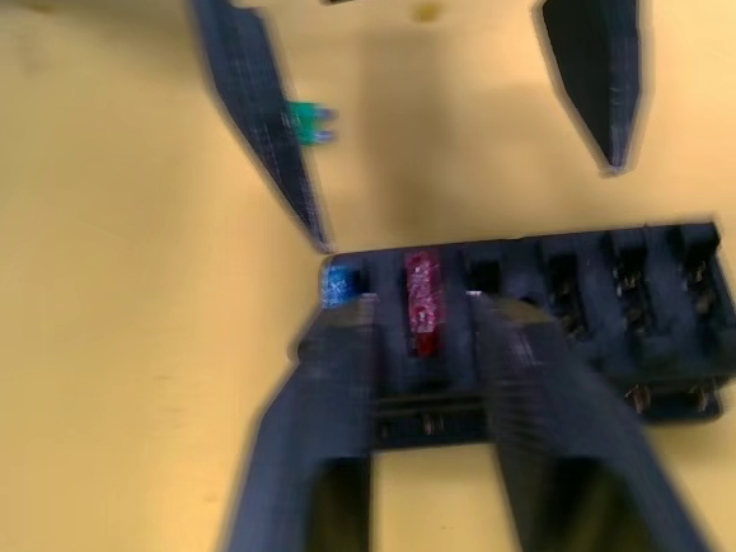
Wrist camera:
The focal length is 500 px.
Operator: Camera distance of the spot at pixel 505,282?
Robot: ~11.5cm
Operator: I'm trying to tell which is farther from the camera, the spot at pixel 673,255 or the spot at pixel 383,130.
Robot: The spot at pixel 383,130
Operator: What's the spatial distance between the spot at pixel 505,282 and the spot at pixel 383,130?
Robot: ~7.6cm
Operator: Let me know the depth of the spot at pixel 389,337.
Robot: ~11.1cm
